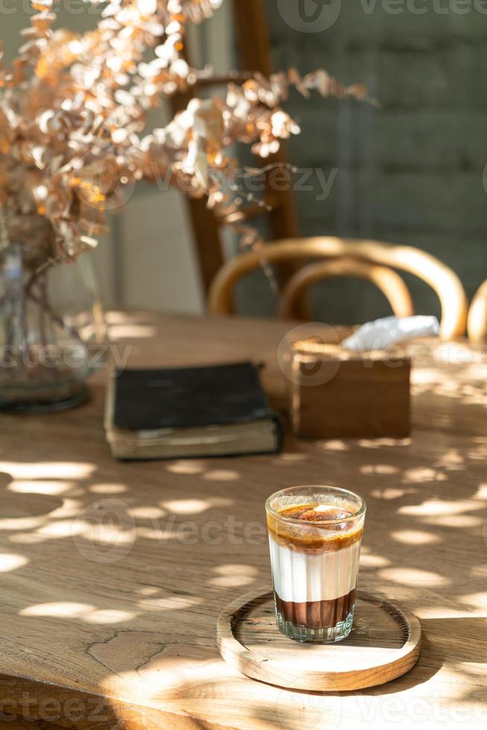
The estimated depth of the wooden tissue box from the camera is 4.6 feet.
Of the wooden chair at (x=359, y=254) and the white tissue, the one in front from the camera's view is the white tissue.
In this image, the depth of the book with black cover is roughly 4.6 feet.
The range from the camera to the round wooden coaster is 3.3 feet.
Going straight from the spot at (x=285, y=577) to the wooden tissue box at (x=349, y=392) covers 1.2 feet.
